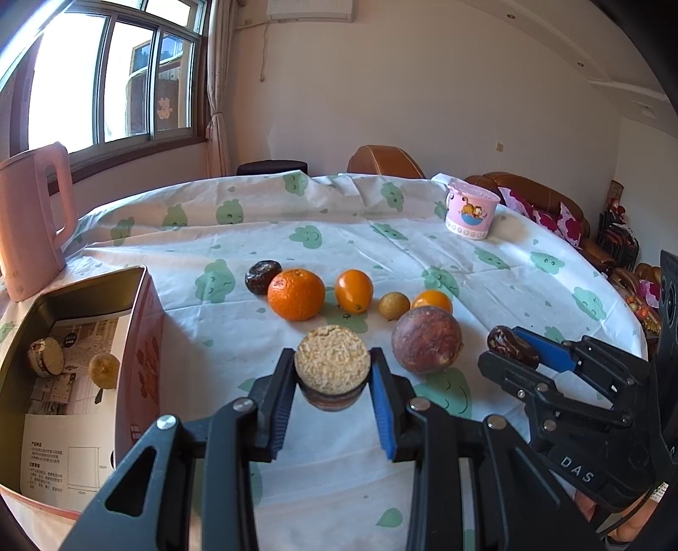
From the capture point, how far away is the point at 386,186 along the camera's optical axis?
0.45 metres

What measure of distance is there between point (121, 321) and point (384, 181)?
1.550 ft

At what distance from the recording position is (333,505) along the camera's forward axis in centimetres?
9.7

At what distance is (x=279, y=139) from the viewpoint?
2.16 m

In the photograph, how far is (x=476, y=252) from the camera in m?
0.36

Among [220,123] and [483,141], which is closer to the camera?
[220,123]

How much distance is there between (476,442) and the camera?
0.201 ft

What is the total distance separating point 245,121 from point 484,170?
2520 millimetres

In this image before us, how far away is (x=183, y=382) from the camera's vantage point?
0.15m

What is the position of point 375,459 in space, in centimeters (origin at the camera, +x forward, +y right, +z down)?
(12.0, 2.4, 9.4)

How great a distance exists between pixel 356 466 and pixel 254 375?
0.291 feet

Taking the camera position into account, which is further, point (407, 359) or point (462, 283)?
point (462, 283)

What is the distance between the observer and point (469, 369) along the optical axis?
0.17 meters

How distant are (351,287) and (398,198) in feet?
1.00

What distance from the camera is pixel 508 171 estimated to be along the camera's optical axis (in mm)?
2205

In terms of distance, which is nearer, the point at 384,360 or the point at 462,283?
the point at 384,360

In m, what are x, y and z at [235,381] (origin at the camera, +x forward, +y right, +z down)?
(0.156, -0.064, 0.061)
